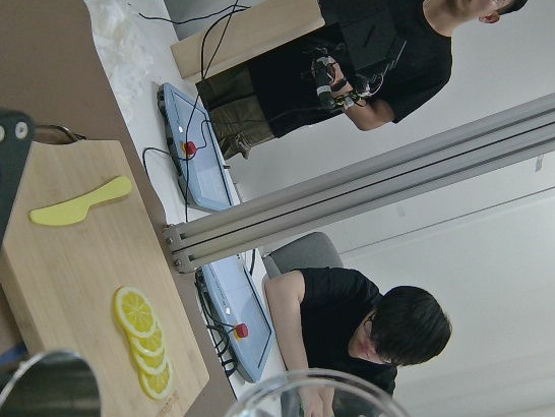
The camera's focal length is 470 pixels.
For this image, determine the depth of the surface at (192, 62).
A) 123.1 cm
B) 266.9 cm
A) 123.1 cm
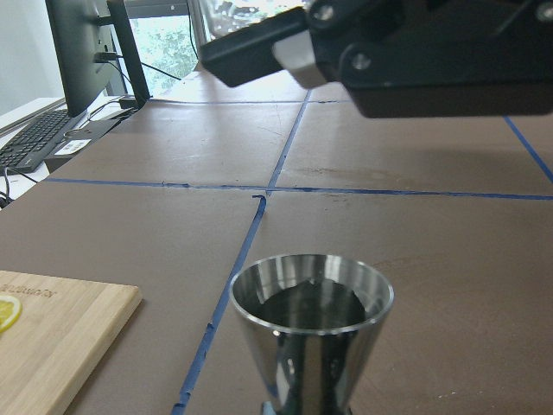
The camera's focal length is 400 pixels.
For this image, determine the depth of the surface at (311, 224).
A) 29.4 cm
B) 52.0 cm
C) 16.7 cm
B) 52.0 cm
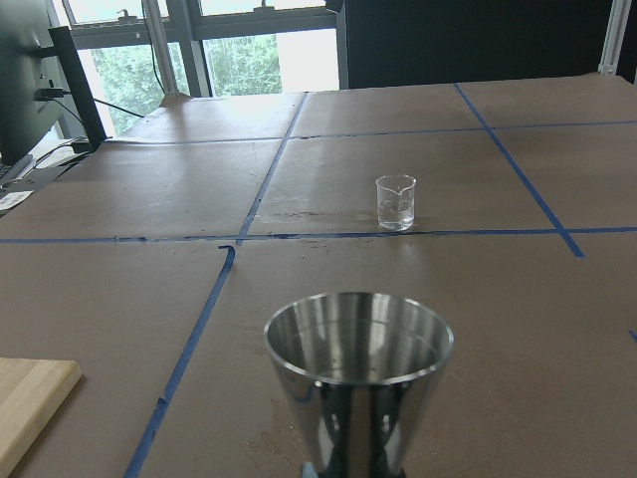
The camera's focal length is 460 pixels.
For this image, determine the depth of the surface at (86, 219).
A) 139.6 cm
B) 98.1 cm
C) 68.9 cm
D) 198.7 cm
C) 68.9 cm
